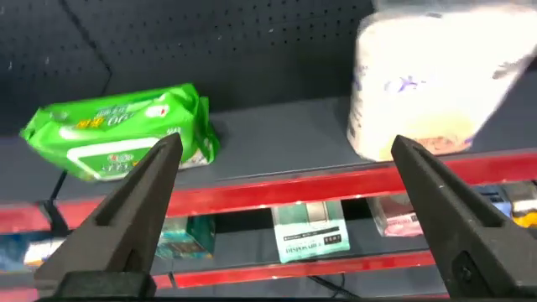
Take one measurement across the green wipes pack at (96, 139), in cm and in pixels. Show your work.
True size: about 19.8 cm
Edge pixels: (33, 149), (209, 122)
Apparent size = sqrt((209 - 33)^2 + (149 - 122)^2) = 178 px
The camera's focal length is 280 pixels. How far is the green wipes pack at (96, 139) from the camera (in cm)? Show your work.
Distance = focal length * true size / apparent size = 280 * 19.8 / 178 = 31.1 cm
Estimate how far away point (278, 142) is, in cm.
39.1
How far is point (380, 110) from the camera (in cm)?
29.0
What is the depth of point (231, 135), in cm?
40.9
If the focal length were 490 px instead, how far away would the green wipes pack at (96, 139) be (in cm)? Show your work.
Distance = focal length * true size / apparent size = 490 * 19.8 / 178 = 54.5 cm
